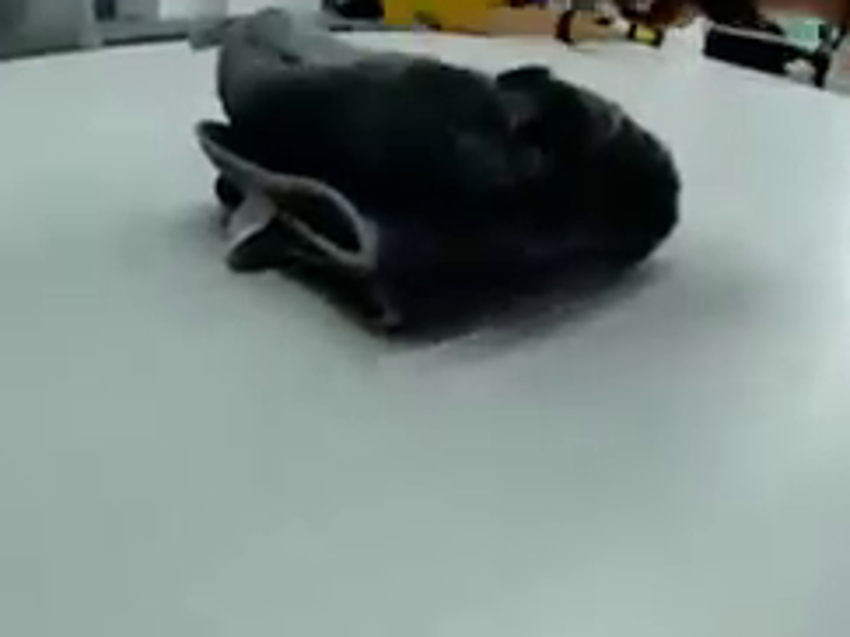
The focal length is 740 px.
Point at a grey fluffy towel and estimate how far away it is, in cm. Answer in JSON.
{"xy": [428, 190], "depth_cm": 24.4}
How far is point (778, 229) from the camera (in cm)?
41.4
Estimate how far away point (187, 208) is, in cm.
36.9
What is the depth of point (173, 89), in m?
0.70
